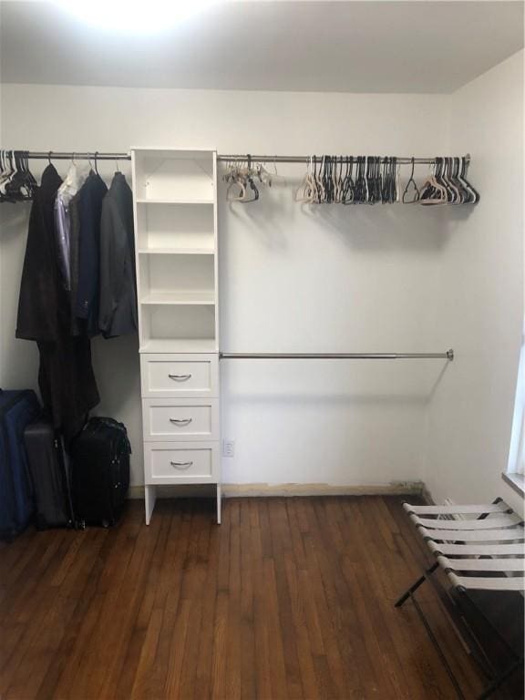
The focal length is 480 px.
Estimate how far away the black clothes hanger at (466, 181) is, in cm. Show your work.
Opposite edges: (463, 156), (475, 204)
Real span ≈ 25.8 cm
Apparent span = sqrt((475 - 463)^2 + (204 - 156)^2) = 49 px
Depth = focal length * real span / apparent span = 480 * 25.8 / 49 = 252.7 cm
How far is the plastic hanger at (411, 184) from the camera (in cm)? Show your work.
Opposite edges: (413, 157), (408, 203)
Real span ≈ 26.5 cm
Apparent span = sqrt((413 - 408)^2 + (203 - 157)^2) = 46 px
Depth = focal length * real span / apparent span = 480 * 26.5 / 46 = 276.5 cm
